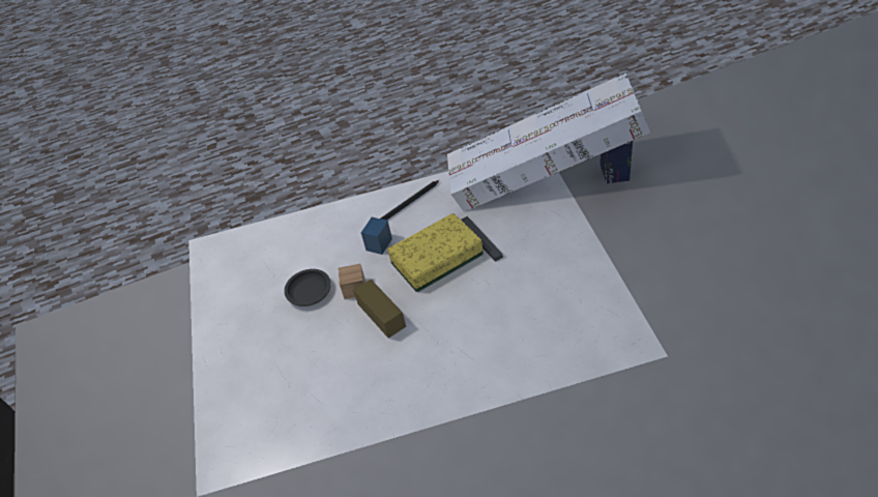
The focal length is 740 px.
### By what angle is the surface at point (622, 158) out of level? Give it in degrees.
90

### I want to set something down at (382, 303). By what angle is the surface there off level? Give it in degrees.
0

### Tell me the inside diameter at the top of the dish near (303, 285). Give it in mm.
50

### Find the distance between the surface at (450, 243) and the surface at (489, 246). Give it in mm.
51

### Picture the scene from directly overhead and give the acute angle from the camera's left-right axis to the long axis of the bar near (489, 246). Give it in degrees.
60

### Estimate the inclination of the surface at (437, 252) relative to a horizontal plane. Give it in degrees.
0

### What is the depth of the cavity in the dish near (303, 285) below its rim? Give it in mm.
8

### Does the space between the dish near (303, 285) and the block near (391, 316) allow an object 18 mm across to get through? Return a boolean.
True

